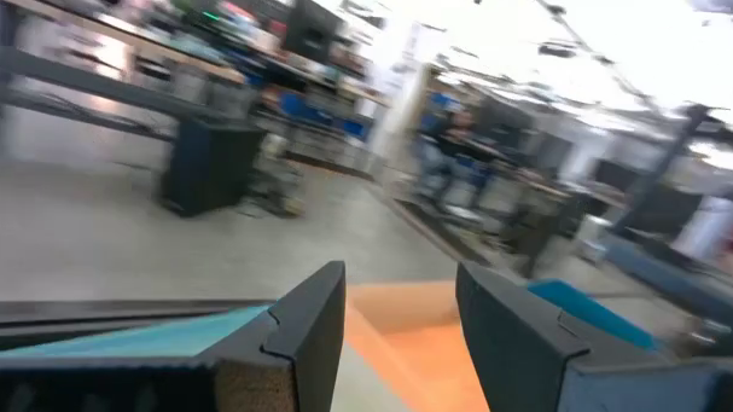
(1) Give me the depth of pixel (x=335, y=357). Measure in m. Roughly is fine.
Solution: Maybe 0.1 meters.
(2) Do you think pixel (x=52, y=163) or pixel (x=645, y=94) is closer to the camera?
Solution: Pixel (x=52, y=163), by the look of it.
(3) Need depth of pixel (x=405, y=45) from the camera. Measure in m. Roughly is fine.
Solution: It's roughly 5.3 meters from the lens.
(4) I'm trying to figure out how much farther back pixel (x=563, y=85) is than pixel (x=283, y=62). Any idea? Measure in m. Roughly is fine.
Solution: I'd say 1.5 meters.
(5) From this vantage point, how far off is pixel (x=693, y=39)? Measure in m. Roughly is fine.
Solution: Around 4.0 meters.
